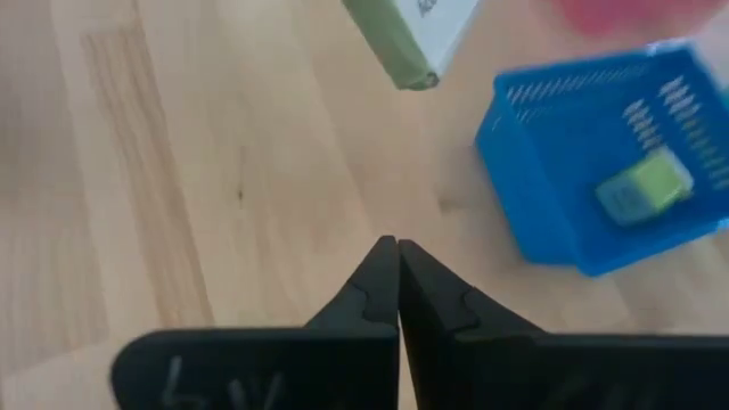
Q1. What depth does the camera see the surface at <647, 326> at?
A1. 0.229 m

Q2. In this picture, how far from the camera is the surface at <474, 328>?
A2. 0.061 m

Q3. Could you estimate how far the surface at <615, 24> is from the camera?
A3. 0.305 m

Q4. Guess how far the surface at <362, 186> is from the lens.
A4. 0.223 m

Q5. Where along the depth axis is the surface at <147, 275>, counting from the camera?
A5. 0.187 m

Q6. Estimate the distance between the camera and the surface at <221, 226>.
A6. 0.201 m

